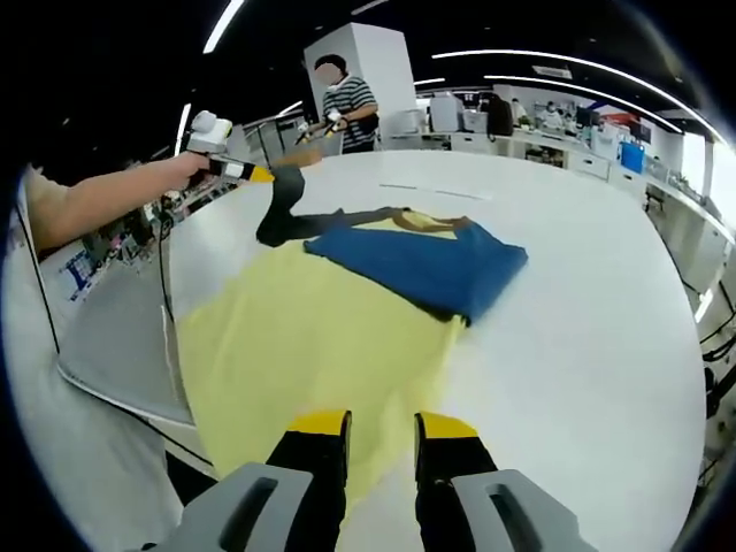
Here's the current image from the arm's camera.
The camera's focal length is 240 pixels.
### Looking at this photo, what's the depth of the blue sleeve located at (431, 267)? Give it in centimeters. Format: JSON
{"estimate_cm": 26.7}

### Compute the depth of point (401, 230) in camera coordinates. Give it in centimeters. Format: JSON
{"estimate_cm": 35.5}

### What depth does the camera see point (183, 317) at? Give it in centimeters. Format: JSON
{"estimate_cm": 30.0}

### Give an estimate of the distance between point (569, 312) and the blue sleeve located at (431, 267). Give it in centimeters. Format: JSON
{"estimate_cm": 16.1}

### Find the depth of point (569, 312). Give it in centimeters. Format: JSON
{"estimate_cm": 18.8}

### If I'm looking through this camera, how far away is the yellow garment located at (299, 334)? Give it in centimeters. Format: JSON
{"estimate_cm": 23.3}

